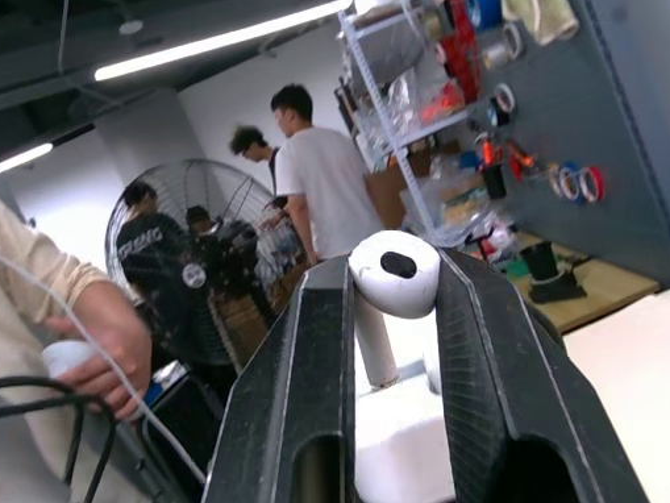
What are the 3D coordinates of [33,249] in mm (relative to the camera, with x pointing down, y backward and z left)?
(-4, -808, 461)

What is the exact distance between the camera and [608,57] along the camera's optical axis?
899 mm

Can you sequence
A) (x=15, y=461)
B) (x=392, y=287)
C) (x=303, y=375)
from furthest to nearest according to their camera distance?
(x=15, y=461) → (x=392, y=287) → (x=303, y=375)

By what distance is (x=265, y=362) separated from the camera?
68 millimetres

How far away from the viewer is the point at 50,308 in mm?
777

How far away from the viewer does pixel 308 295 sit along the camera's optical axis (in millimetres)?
77

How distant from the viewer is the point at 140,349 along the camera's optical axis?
2.421ft

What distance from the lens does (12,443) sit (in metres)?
0.277

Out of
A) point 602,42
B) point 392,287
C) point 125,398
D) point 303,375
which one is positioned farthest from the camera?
point 602,42

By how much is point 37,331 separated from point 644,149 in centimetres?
106.9

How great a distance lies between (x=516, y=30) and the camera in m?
1.102

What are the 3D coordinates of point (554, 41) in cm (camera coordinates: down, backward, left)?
(-42.2, -100.4, -44.1)

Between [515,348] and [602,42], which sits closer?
[515,348]

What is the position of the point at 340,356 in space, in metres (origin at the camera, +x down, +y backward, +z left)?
(0.013, -0.066, -0.001)

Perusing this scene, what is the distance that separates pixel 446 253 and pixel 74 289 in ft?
2.650

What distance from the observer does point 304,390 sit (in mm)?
62

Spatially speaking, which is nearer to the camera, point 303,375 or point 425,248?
point 303,375

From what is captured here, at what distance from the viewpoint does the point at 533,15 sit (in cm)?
88.2

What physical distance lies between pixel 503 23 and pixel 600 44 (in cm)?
30.4

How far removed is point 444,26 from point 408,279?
61.68 inches

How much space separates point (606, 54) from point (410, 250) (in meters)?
0.995

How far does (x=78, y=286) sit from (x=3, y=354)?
0.143 meters
